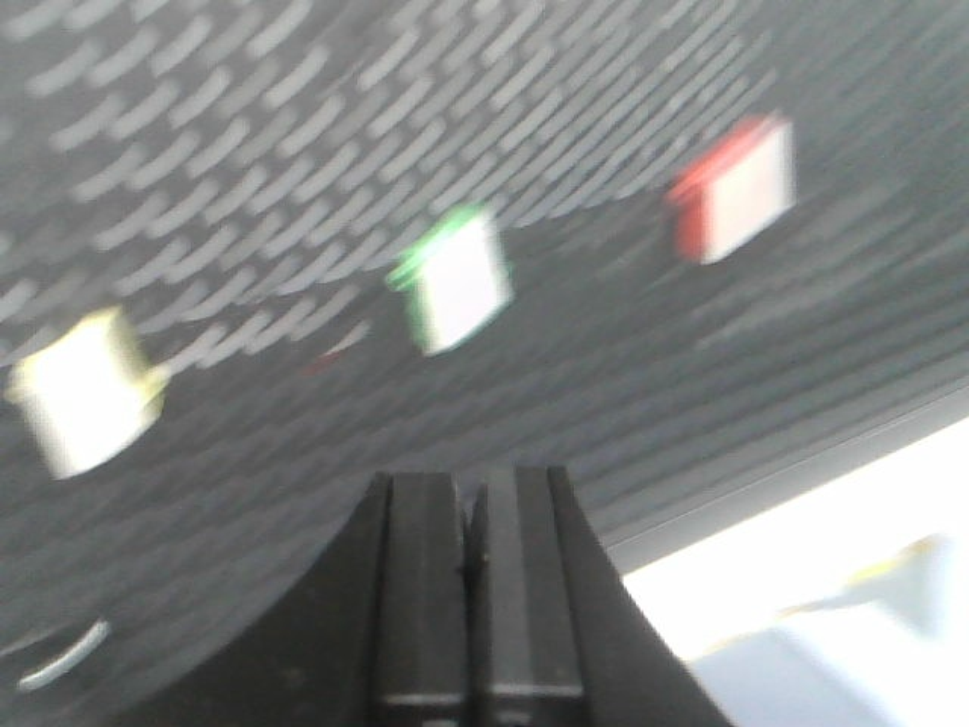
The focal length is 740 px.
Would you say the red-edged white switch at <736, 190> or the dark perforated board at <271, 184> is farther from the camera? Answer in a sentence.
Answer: In terms of distance to the camera, between the red-edged white switch at <736, 190> and the dark perforated board at <271, 184> the larger belongs to the red-edged white switch.
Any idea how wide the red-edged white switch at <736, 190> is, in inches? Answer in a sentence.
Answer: From the image, the width of the red-edged white switch at <736, 190> is estimated at 2.7 inches.
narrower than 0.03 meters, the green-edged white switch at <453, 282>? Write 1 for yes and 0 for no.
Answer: 0
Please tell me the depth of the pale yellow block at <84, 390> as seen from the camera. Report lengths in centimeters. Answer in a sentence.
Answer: Along the camera's viewing axis, the pale yellow block at <84, 390> is 24.0 centimeters out.
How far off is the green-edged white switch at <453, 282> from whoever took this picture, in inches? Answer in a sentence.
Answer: The green-edged white switch at <453, 282> is at a depth of 11.2 inches.
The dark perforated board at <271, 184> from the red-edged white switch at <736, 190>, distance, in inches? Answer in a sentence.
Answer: The direct distance between the dark perforated board at <271, 184> and the red-edged white switch at <736, 190> works out to 7.6 inches.
